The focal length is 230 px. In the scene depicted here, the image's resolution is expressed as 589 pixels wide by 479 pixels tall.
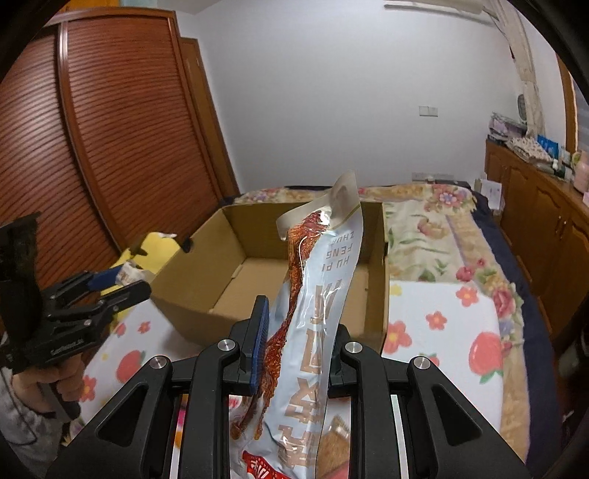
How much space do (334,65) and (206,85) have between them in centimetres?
119.6

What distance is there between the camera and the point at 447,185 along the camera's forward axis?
1.049 meters

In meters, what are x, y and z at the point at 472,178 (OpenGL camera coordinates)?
(1.716, 0.608, -1.529)

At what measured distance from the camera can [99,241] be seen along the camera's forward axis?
0.658 meters

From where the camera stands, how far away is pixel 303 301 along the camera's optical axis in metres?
0.096

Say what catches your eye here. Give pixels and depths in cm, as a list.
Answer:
- flowered cloth (442, 332): 24.8 cm
- tall pale-blue snack bag (317, 295): 9.6 cm

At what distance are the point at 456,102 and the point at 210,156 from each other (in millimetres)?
1956

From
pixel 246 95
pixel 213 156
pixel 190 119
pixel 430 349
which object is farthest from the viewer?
pixel 246 95

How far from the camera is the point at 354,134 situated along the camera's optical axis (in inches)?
68.10

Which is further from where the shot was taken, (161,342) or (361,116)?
(361,116)

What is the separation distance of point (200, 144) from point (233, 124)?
107.0 cm

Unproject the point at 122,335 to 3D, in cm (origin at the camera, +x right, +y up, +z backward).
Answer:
(-34.4, -19.0, -34.7)

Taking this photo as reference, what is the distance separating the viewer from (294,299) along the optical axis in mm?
100

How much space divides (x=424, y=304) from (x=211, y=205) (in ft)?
3.939

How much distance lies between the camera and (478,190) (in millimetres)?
1343

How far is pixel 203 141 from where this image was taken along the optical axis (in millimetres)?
1117

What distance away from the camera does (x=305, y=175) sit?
2123 millimetres

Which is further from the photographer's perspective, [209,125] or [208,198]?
[209,125]
